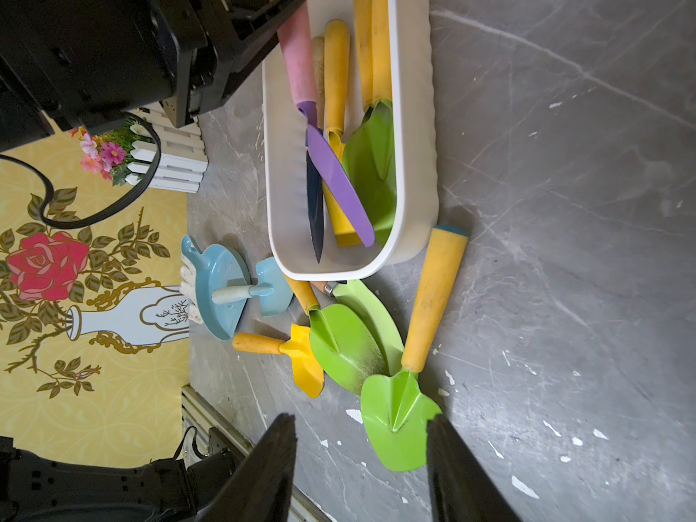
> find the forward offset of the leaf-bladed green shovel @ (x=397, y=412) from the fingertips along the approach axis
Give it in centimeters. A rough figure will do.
10
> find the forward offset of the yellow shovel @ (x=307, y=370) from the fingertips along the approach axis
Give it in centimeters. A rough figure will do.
20
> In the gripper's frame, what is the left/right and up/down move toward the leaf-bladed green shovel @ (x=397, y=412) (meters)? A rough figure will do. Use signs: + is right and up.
[0.03, -0.12]
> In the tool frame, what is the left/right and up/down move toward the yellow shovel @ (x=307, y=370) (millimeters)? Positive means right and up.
[-58, -176]
